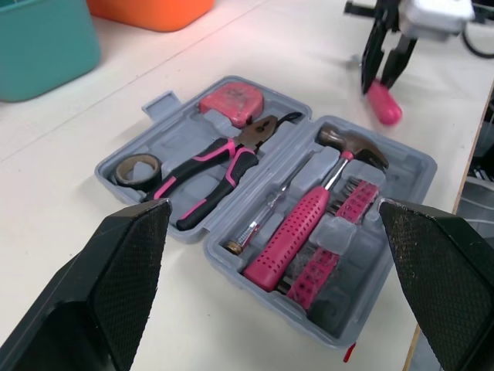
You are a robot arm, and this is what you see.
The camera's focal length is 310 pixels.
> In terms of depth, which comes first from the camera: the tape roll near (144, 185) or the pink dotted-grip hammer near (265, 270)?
The pink dotted-grip hammer.
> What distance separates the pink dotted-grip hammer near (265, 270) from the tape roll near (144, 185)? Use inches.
Around 5.3 in, point to point.
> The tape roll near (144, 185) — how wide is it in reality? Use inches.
I'd say 1.8 in.
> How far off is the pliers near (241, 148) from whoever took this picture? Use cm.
Its depth is about 29.4 cm.
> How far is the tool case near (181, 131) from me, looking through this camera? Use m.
I'd say 0.326 m.
